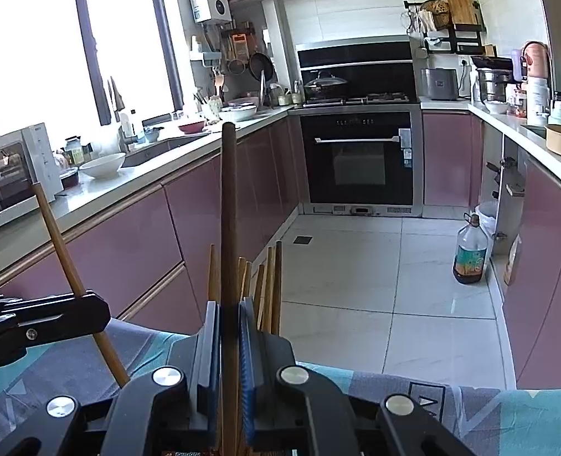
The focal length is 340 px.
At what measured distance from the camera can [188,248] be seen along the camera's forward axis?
1284 millimetres

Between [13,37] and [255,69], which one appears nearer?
[13,37]

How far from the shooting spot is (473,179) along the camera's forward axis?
77.39 inches

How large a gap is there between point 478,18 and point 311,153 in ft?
5.707

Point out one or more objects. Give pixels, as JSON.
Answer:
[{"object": "teal patterned cloth", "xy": [557, 443]}]

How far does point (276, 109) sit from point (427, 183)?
115.4 cm

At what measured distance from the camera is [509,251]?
1.415m

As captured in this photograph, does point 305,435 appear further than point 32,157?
No

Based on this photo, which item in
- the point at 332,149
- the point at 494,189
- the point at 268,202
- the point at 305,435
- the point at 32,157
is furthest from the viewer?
the point at 332,149

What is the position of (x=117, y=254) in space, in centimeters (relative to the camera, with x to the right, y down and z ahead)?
(-48.3, 7.9, 93.1)

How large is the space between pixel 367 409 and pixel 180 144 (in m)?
1.732

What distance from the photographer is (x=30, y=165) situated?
757mm

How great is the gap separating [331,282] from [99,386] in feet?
4.932

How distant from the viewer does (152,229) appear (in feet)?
3.541

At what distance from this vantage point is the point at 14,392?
1.042 ft

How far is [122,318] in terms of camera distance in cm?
95.1

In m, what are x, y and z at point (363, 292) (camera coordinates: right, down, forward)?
(0.420, 0.319, 1.647)

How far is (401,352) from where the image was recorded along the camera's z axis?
125.3 cm
